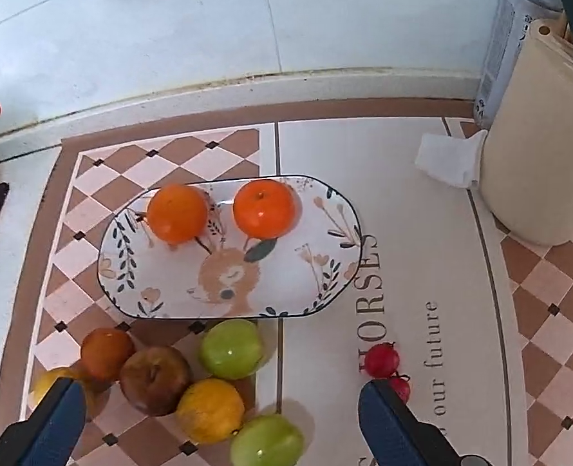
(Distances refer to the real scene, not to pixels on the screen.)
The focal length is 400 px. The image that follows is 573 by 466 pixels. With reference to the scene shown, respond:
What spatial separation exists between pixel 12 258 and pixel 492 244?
60.0 centimetres

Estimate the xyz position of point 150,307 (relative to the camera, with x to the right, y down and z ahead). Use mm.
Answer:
(-135, 74, 376)

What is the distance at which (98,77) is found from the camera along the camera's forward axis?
0.463 m

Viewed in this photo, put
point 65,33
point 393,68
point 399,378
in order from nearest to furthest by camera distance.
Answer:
point 399,378, point 65,33, point 393,68

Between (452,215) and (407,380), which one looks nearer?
(407,380)

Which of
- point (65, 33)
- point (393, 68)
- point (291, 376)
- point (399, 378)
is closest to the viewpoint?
point (399, 378)

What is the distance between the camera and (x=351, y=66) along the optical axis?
0.485 m

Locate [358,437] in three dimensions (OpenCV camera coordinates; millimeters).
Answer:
(70, 178, 317)

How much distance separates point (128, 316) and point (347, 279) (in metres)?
0.214

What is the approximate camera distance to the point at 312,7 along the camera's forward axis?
16.02 inches

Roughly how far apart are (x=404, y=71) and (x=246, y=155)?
0.242 meters

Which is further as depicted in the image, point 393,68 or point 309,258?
point 393,68

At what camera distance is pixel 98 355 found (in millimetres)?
322

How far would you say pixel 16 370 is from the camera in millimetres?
365

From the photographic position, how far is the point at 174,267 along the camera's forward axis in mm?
407

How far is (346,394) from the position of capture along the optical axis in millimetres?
337

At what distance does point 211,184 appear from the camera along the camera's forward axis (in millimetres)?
432

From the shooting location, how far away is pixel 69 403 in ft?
0.302

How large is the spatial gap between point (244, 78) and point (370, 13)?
186mm

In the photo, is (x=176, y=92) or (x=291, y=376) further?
(x=176, y=92)

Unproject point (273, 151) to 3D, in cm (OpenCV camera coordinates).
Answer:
(-1.4, -10.1, 48.5)

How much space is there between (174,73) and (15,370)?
42.5 centimetres

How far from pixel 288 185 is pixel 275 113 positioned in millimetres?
142
